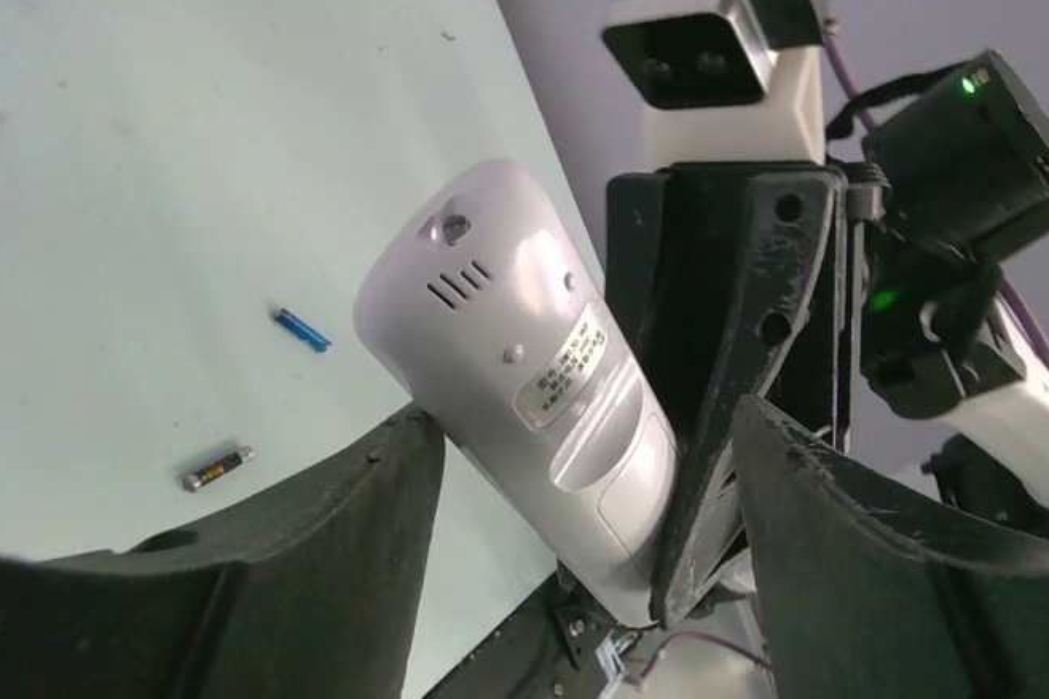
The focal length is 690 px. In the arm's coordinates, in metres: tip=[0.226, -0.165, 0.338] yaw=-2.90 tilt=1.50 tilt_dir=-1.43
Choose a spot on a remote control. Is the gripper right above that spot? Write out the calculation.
Remote control: pixel (531, 364)
Where the gripper would land: (591, 404)
Gap right in the picture ≈ -0.025 m
Gap up in the picture ≈ -0.003 m
Picture right, in the arm's axes = (cos(yaw), sin(yaw)) = (cos(-2.90), sin(-2.90)) = (-0.971, -0.239)
Picture up, in the arm's axes = (-sin(yaw), cos(yaw)) = (0.239, -0.971)
Move = gap right × picture right + gap up × picture up = -0.025 × (-0.971, -0.239) + (-0.003) × (0.239, -0.971) = (0.024, 0.009) m
New position = tip + move = (0.226, -0.165) + (0.024, 0.009) = (0.250, -0.156) m
Distance to move = √(0.024² + 0.009²) = 0.026 m
Lined up (within 0.02 m)? 0.026 ≥ 0.02, so no
